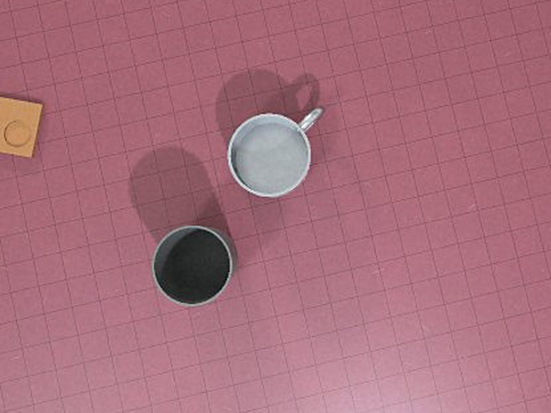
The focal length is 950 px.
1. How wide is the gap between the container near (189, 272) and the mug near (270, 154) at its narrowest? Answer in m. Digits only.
0.052
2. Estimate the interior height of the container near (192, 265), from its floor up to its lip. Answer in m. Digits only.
0.121
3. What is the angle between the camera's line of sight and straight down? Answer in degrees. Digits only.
2
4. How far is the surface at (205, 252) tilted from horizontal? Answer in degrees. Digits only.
0
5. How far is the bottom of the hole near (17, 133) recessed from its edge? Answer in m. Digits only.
0.005
